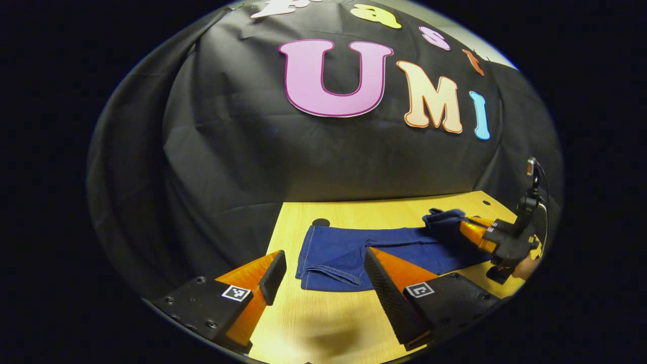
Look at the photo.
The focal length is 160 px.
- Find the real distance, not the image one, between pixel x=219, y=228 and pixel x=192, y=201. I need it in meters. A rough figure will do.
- 0.19 metres
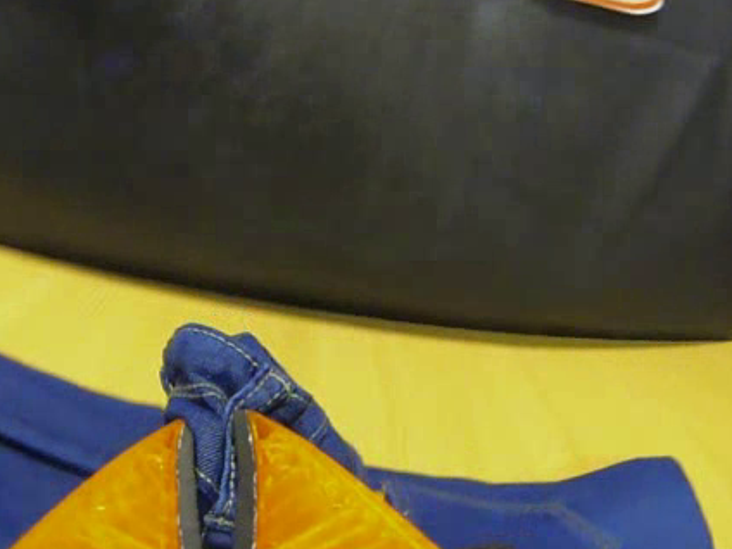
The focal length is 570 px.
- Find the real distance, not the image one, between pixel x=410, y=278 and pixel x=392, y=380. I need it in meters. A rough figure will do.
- 0.12 metres
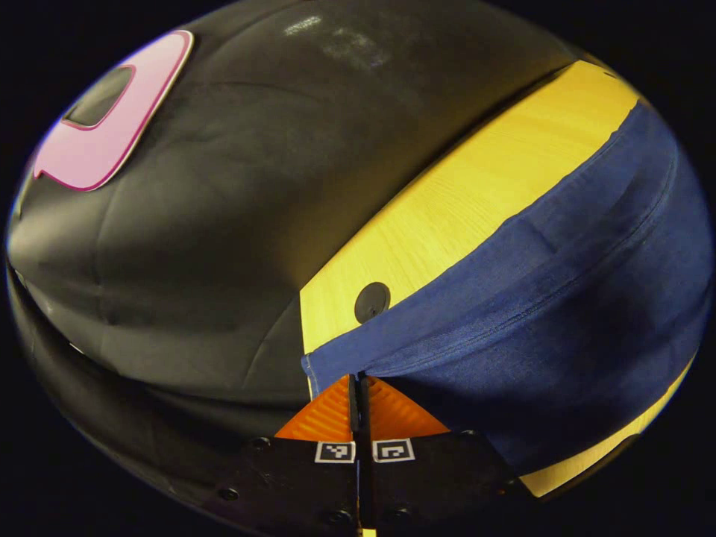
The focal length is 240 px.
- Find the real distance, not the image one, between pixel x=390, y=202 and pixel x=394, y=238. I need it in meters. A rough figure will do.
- 0.09 metres
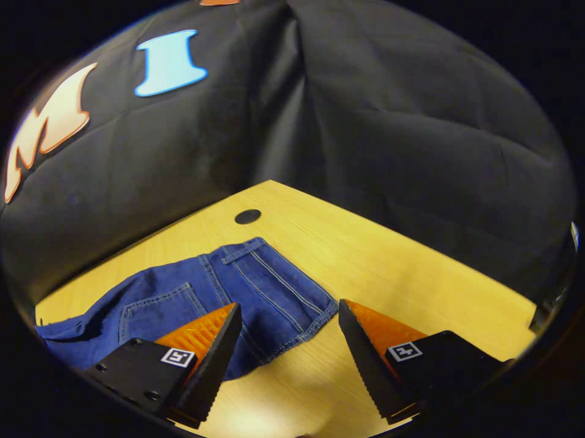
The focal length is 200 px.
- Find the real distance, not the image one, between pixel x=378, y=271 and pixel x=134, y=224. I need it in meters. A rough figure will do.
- 0.49 metres
